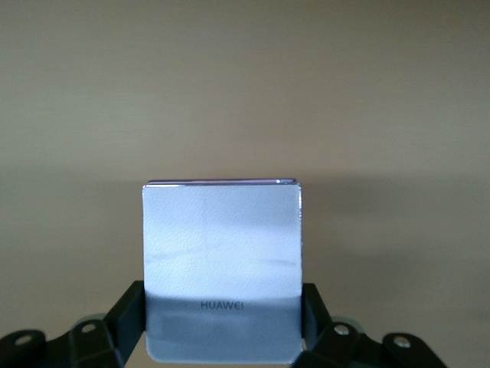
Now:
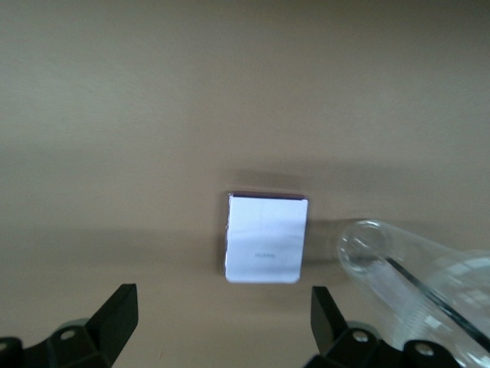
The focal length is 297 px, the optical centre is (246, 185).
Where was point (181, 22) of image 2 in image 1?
[451, 19]
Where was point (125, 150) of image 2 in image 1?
[372, 174]
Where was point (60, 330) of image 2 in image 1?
on the gripper
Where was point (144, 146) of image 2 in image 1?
[395, 168]
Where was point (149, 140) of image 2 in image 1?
[401, 162]
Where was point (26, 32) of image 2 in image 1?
[271, 39]
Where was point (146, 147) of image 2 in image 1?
[397, 170]
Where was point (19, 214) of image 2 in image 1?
hidden
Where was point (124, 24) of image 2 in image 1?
[383, 25]
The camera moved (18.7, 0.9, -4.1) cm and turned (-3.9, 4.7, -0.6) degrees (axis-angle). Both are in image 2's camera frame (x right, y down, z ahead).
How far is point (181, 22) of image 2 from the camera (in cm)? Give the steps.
In image 1: (451, 19)
Lens distortion: small
With the camera's turn undone = (451, 19) rotated by (3.9, -4.7, 0.6) degrees = (426, 3)
Parallax in x = 426 - 181 = 245 px
Pixels from centre = 426 - 246 = 180 px
Depth = (focal length * move right - pixels from centre * move ahead) / parallax = (297 * 18.7 - 180 * (-4.1)) / 245 = (5553.9 - (-738)) / 245 = 6291.9 / 245 = 25.7 cm
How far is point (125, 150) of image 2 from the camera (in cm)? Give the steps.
In image 1: (372, 174)
Lens distortion: small
With the camera's turn undone = (372, 174) rotated by (3.9, -4.7, 0.6) degrees = (345, 155)
Parallax in x = 345 - 125 = 220 px
Pixels from centre = 345 - 246 = 99 px
Depth = (focal length * move right - pixels from centre * move ahead) / parallax = (297 * 18.7 - 99 * (-4.1)) / 220 = (5553.9 - (-405.9)) / 220 = 5959.8 / 220 = 27.1 cm
